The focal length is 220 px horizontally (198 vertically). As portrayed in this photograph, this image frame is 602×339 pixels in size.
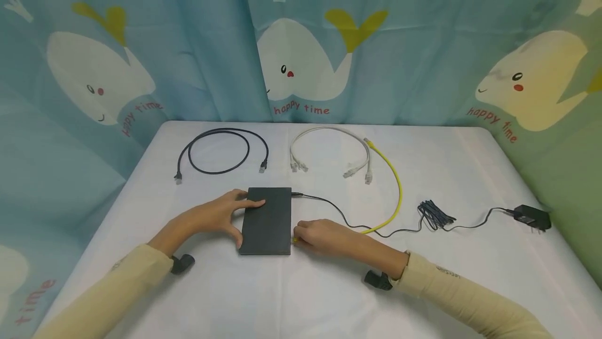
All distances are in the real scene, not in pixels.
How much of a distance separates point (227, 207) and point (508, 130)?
2.487ft

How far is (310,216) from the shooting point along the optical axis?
0.499 metres

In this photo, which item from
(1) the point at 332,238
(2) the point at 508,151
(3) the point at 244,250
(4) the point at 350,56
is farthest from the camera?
(2) the point at 508,151

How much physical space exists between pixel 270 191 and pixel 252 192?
3.9 centimetres

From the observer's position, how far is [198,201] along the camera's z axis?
0.517m

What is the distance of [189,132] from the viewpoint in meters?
0.646

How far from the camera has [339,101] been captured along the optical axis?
0.605 m

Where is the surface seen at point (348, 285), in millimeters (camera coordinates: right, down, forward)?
(86, 240, 411)

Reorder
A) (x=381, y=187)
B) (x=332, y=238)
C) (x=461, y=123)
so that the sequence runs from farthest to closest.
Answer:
(x=461, y=123) → (x=381, y=187) → (x=332, y=238)

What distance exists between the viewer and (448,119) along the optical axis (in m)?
0.683

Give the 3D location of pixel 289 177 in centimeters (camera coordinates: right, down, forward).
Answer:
(-3.1, 2.5, 55.6)

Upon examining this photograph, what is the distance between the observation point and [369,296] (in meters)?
0.399

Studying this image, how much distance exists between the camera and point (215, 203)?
424 millimetres

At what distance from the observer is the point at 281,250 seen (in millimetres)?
445

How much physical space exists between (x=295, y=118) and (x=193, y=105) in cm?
29.6

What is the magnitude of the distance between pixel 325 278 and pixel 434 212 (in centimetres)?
28.9

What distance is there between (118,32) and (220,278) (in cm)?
58.3

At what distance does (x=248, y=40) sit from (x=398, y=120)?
48.1cm

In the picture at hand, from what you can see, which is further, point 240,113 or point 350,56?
point 240,113

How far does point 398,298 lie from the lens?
39.6cm

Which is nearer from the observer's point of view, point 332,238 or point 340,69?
point 332,238

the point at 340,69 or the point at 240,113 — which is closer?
the point at 340,69

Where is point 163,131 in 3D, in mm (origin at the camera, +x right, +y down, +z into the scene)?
(-403, -119, 647)
